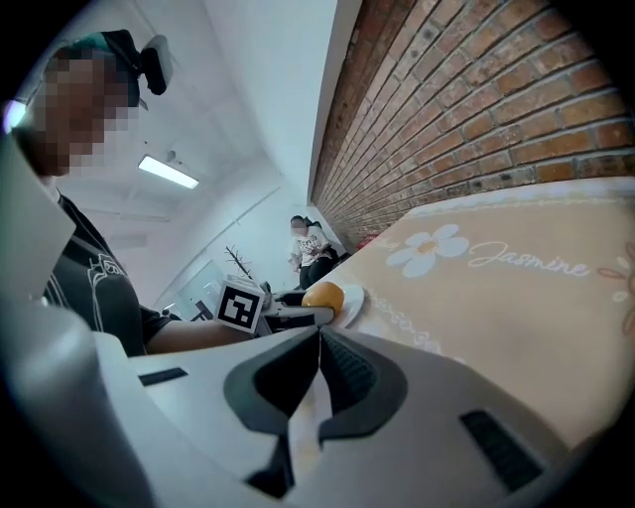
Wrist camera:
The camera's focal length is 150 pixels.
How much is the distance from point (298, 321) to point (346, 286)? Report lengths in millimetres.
174 mm
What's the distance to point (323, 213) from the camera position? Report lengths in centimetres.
It's 291.0 cm away.
